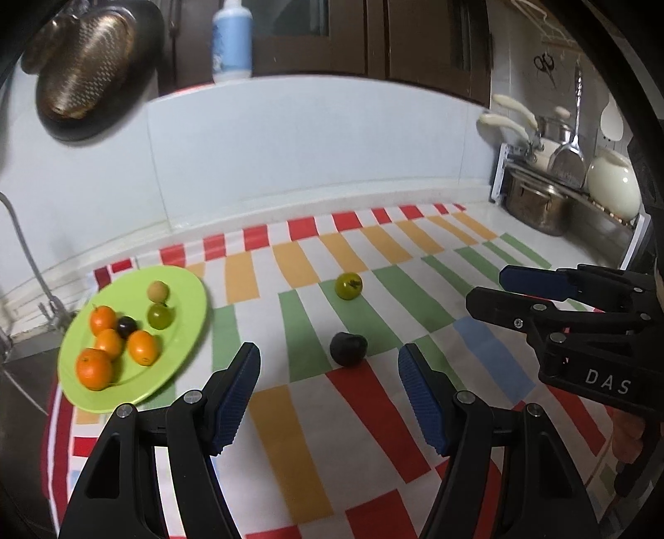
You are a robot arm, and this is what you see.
Operator: What width must the gripper clear to close on the green fruit? Tell me briefly.
Robot: Around 2.9 cm across.
Operator: How far is the lime-green plate at pixel column 182, row 290 away from the dark plum at pixel column 348, row 349? Tell me briefly.
Robot: Straight line: 20.5 cm.
Operator: How far away does the green fruit sit from the point where this was shot? Tell me briefly.
Robot: Maybe 25.9 cm.
Operator: What is the distance between the camera and the dark plum? Tell me briefly.
Robot: 19.4 cm from the camera.
